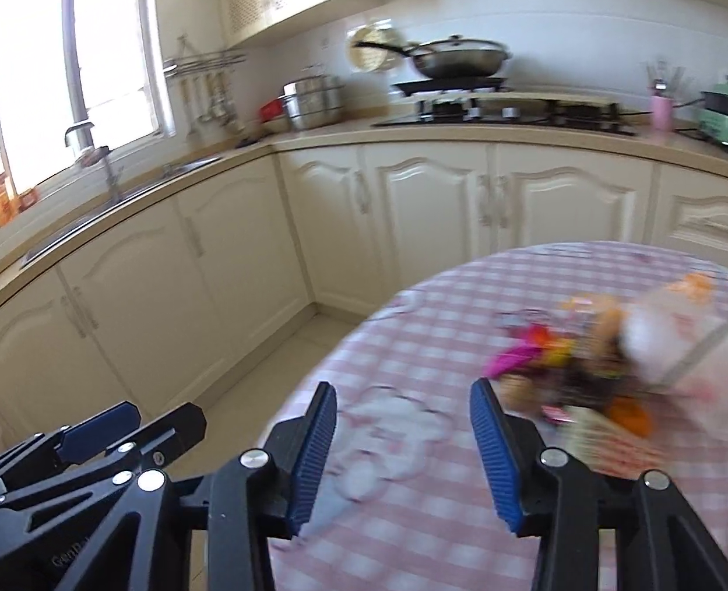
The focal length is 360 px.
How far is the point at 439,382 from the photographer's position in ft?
0.824

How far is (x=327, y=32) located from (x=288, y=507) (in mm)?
1929

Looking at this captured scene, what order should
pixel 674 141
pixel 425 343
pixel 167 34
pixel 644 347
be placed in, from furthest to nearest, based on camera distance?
pixel 167 34 > pixel 674 141 > pixel 425 343 > pixel 644 347

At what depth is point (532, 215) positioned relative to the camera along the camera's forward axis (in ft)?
2.670

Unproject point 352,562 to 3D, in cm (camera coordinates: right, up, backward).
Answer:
(-1.0, -13.9, -15.0)

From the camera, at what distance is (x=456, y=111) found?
1.042 m

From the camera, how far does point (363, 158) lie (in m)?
1.037

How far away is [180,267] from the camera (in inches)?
41.83

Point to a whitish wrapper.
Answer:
[683,352]

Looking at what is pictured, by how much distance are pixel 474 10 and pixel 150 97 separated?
152.2 cm

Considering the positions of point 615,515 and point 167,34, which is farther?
point 167,34

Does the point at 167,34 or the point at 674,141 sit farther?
the point at 167,34

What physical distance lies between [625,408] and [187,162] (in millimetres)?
1840

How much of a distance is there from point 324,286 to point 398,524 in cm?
136.7

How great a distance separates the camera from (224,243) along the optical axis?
3.875 ft

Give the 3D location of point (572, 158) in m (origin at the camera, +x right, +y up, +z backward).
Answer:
(0.465, 0.317, -0.673)

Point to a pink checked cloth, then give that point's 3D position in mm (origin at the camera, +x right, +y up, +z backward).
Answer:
[456,580], at (41, -140, -131)

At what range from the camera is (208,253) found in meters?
1.140

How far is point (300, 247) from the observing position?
1.466 meters
